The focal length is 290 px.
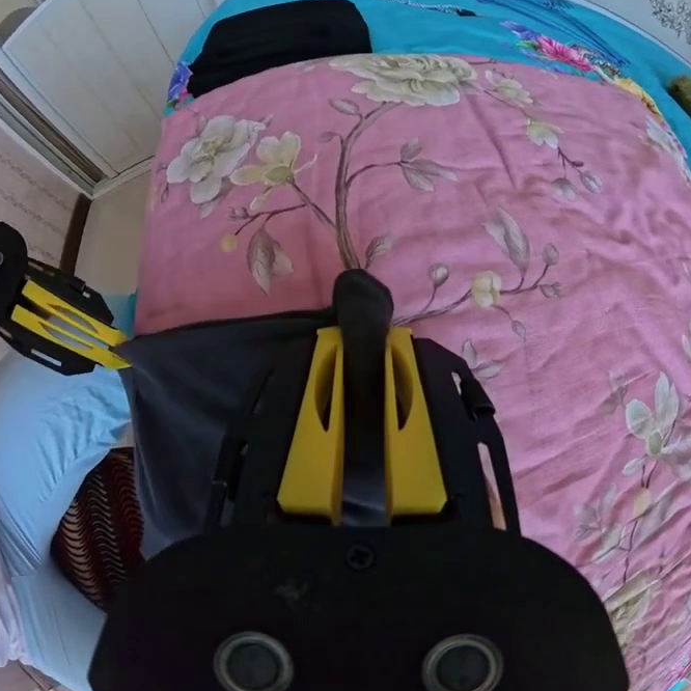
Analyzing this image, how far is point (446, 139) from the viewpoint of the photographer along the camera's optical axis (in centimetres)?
22.8

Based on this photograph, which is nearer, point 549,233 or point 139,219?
point 549,233

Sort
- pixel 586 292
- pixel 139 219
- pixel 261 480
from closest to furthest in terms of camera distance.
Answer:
pixel 261 480
pixel 586 292
pixel 139 219

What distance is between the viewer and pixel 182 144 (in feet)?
0.872

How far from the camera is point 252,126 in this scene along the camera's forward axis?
247 millimetres

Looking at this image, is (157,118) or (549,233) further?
(157,118)

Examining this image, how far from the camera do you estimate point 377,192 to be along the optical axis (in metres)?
0.219

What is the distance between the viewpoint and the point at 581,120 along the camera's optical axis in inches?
8.65

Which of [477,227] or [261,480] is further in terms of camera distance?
[477,227]

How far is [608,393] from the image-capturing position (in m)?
0.184

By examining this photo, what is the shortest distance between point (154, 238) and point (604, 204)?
0.469 meters

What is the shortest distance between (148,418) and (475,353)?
26.8cm

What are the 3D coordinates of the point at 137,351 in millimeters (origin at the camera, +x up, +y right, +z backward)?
(-7, -173, -208)

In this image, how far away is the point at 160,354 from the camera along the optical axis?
210mm

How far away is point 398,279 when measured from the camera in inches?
8.13

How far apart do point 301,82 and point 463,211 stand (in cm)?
25.0

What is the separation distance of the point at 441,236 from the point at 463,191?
5.4cm

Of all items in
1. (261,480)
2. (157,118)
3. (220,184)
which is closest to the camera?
(261,480)

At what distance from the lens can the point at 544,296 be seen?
7.76 inches

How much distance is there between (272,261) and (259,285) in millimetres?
21

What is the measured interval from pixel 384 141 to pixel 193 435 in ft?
0.984

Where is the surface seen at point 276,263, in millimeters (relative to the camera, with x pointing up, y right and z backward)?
(65, -55, -222)

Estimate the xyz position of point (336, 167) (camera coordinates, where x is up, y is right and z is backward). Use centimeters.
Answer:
(15.4, -0.9, -22.5)
